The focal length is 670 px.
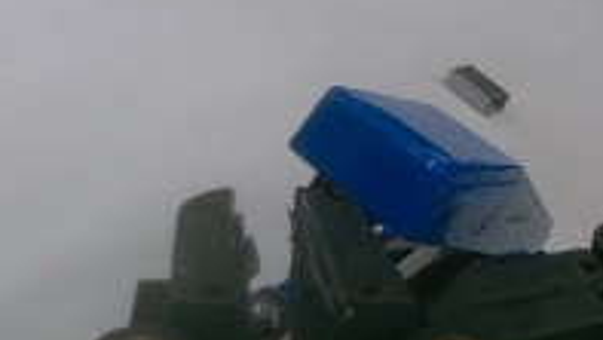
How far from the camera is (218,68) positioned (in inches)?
10.80

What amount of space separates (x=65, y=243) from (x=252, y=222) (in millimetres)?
59

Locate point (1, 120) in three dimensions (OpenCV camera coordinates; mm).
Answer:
(-104, -17, 218)

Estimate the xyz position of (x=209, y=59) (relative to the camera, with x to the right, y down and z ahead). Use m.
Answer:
(-0.039, -0.046, 0.278)

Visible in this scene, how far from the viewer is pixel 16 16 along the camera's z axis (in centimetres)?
26.8

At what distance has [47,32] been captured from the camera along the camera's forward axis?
0.265 m

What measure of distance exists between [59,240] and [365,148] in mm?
121

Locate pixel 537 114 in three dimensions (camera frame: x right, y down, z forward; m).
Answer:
(0.099, -0.023, 0.306)

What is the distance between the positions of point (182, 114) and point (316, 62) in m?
0.076

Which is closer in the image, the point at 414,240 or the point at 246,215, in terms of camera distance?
the point at 414,240

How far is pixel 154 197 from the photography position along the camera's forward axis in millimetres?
210

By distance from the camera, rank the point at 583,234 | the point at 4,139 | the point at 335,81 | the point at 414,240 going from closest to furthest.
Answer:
the point at 414,240 → the point at 4,139 → the point at 583,234 → the point at 335,81

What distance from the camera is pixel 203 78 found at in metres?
0.267

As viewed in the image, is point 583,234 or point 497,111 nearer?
point 583,234

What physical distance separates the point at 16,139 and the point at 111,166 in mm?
34

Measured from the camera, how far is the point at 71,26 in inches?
10.75

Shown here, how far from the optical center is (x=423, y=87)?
301 millimetres

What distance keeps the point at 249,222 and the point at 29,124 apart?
8.5 cm

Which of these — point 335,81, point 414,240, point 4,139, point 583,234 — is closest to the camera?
point 414,240

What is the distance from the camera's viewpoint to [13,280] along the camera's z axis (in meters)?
0.172

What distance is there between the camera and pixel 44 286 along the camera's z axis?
17.3cm

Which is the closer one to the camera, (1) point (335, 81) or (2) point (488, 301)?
(2) point (488, 301)
